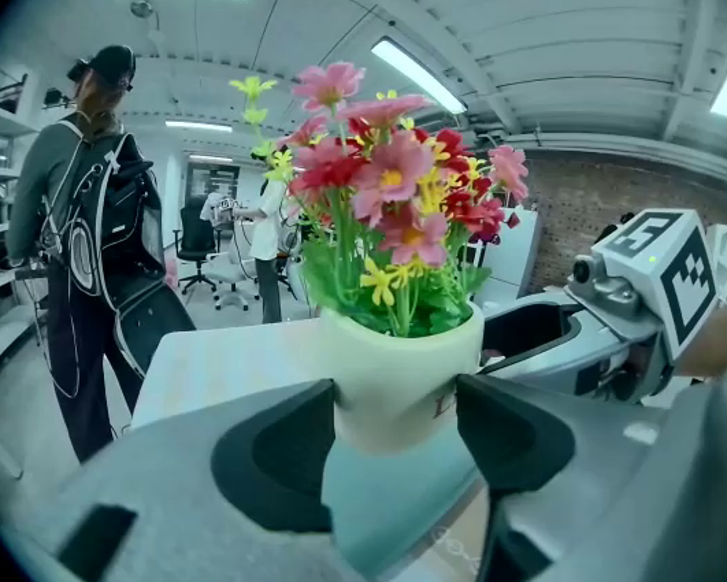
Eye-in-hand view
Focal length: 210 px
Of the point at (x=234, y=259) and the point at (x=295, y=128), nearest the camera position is the point at (x=234, y=259).
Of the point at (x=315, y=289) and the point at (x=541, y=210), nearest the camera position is the point at (x=315, y=289).
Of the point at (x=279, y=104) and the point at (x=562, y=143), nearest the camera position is the point at (x=562, y=143).
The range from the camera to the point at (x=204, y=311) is 1.99 meters.
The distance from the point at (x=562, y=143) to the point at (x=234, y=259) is 4.13 meters.
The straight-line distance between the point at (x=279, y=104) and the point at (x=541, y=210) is 4.36 meters.
